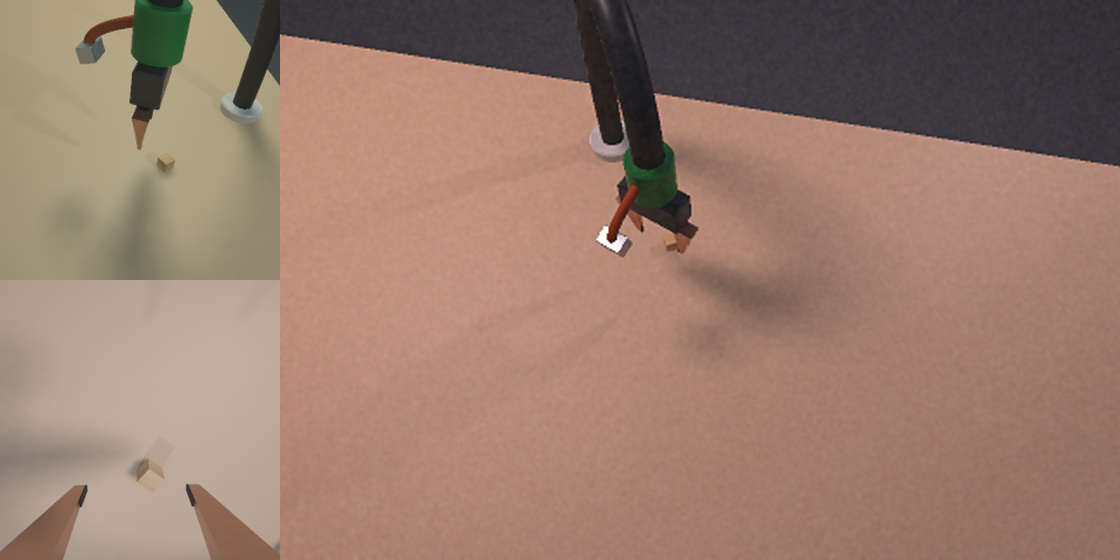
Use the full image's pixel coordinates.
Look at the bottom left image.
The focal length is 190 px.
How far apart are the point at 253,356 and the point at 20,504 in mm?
317

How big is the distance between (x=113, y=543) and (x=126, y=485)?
0.096 m

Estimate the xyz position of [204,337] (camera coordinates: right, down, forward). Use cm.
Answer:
(6.0, -7.8, 17.4)

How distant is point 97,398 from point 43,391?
0.056m

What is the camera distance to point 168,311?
6.56 inches

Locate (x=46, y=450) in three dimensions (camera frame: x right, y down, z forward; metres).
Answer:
(-0.109, 0.035, 0.212)

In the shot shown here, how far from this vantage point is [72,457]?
215mm

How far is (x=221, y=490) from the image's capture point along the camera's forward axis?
23.2 centimetres

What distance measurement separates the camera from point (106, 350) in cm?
17.7

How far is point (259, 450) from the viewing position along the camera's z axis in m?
0.215

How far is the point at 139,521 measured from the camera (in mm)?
247

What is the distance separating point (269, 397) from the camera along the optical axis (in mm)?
194

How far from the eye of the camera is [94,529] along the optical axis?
9.89 inches

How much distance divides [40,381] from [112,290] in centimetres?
11.1
